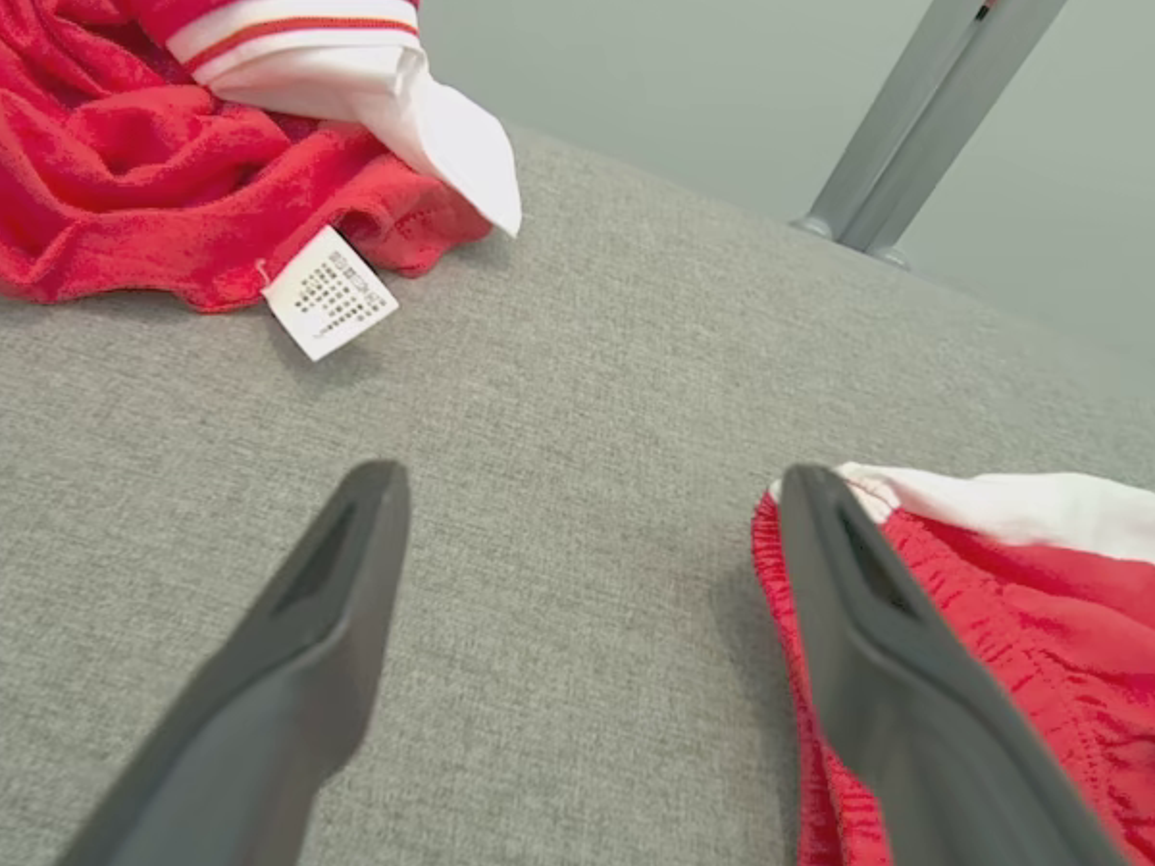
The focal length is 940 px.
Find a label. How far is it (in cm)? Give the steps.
Pixel: (330, 297)
Edge pixels: (287, 328), (366, 264)
Size in pixels = sqrt((366 - 287)**2 + (328 - 264)**2) = 102 px
Physical size ~ 2.5 cm
Distance = focal length * physical size / size in pixels = 940 * 2.5 / 102 = 23.0 cm
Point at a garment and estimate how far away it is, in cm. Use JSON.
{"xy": [91, 4], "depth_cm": 25.4}
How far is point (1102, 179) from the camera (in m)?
0.673
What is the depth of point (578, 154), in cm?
38.8
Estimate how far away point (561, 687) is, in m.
0.203
